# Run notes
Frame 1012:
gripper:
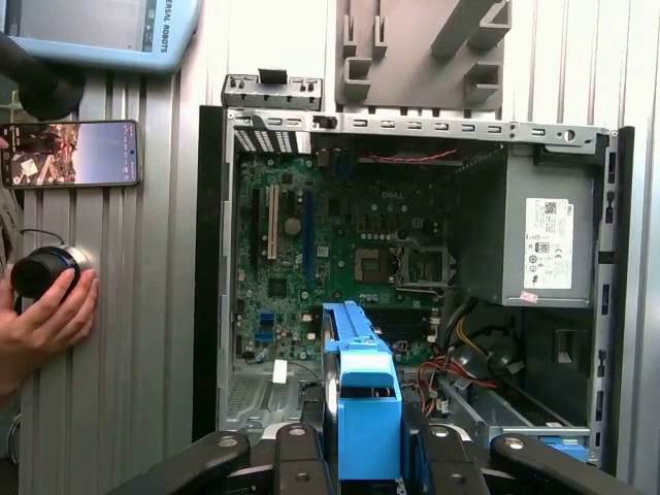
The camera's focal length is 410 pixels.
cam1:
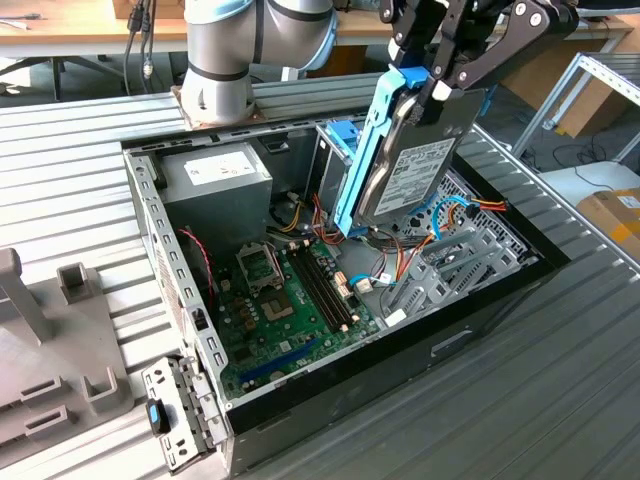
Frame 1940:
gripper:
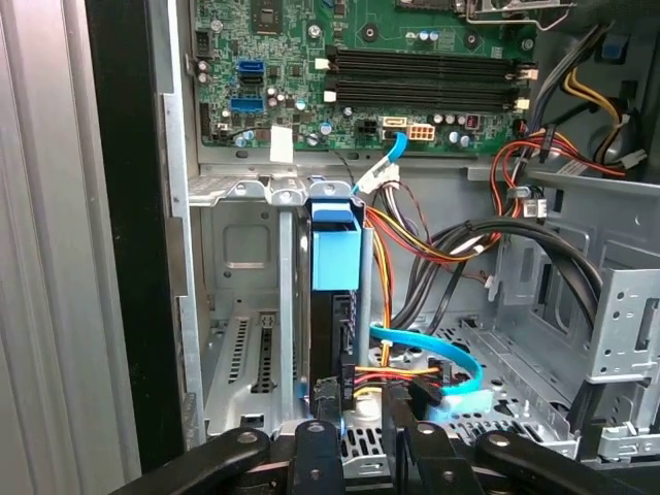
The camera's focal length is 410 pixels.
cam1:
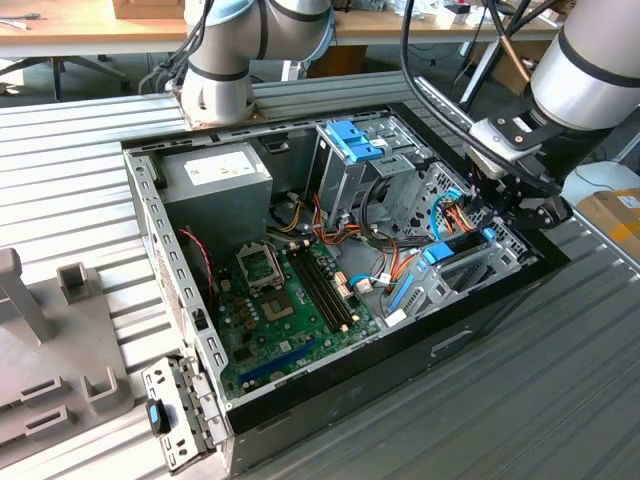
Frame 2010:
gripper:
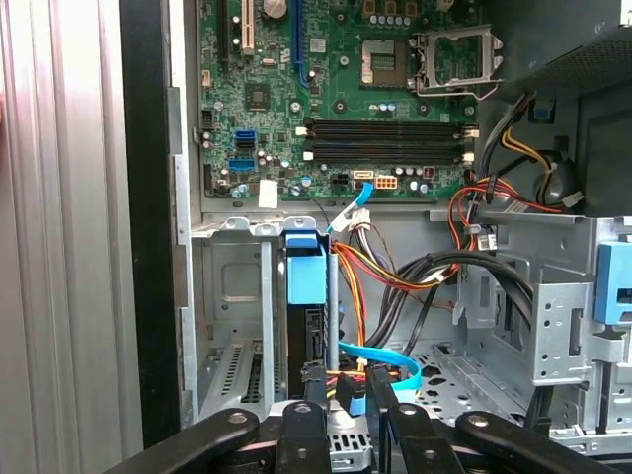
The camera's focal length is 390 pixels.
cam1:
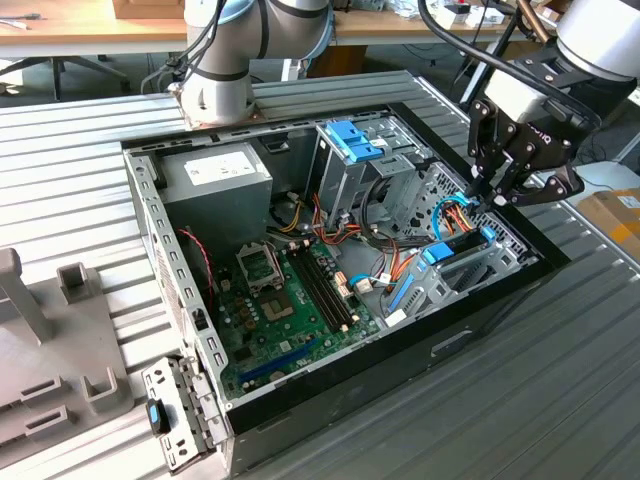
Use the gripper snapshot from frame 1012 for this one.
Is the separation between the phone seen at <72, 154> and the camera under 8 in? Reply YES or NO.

NO

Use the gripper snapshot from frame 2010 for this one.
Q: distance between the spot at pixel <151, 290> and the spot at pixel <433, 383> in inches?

About 9.4 in

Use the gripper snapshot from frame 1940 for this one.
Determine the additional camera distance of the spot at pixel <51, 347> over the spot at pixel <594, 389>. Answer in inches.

About 4.2 in

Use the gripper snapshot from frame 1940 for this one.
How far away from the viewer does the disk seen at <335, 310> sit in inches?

About 7.4 in

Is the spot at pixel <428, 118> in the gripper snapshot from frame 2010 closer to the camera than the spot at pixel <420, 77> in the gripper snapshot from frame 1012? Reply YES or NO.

YES

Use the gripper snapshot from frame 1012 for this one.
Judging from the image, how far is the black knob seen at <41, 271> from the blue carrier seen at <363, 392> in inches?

About 17.6 in

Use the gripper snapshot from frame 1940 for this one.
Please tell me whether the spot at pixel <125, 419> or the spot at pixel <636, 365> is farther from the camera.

The spot at pixel <125, 419>

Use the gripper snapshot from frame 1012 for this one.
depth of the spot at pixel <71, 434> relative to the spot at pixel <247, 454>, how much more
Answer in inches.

About 15.4 in

